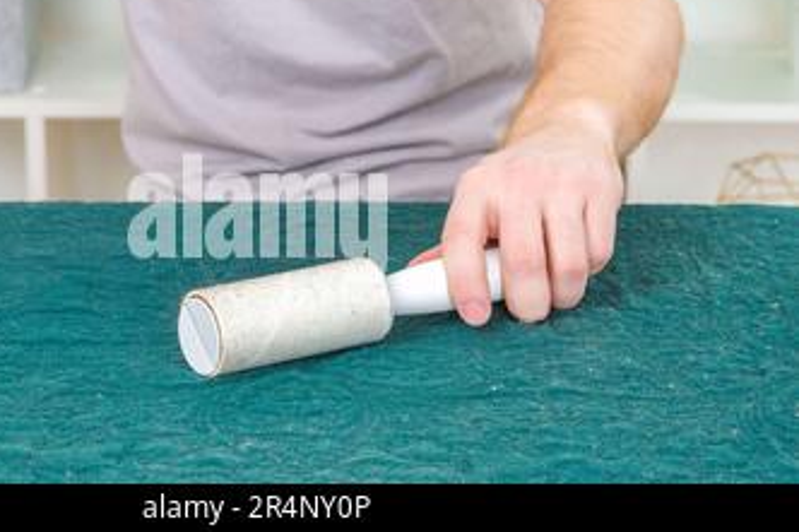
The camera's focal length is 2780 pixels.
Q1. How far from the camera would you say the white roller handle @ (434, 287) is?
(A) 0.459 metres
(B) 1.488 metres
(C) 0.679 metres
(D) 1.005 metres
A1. B

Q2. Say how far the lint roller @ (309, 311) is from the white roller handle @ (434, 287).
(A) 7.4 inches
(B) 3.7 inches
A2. B

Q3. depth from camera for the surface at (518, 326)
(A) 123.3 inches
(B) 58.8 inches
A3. B

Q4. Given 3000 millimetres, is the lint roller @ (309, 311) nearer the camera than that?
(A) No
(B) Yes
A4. B

